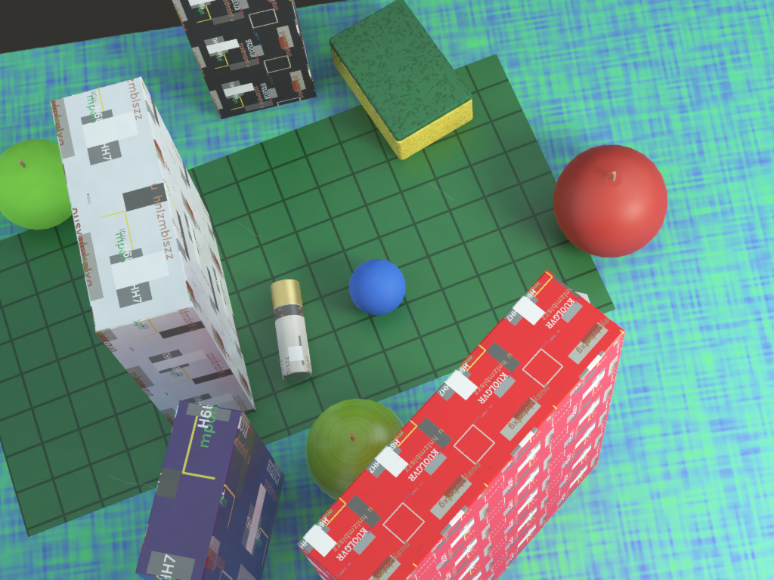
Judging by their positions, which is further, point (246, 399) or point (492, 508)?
point (246, 399)

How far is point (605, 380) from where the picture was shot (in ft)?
2.642

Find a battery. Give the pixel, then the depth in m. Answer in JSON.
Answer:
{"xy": [291, 330], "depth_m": 1.044}

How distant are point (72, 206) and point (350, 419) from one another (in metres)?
0.233

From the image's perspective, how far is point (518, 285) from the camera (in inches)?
41.87

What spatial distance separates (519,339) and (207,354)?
0.243 m

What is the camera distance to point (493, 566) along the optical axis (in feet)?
3.063

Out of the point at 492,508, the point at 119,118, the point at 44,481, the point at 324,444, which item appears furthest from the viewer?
the point at 44,481

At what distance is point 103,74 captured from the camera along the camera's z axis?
3.783 ft

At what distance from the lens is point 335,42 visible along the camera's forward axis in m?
1.101

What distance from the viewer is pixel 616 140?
109.8 centimetres

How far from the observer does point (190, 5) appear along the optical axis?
3.218 ft

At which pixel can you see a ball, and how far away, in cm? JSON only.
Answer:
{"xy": [377, 287], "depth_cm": 103.1}

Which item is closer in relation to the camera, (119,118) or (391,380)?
(119,118)

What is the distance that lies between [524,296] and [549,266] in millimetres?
309

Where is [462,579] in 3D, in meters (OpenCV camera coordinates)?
(0.044, 0.169, 0.869)

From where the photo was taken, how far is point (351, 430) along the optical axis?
970mm

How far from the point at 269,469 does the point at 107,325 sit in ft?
0.602

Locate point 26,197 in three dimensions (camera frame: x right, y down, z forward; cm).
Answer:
(-25.6, -6.6, 105.9)
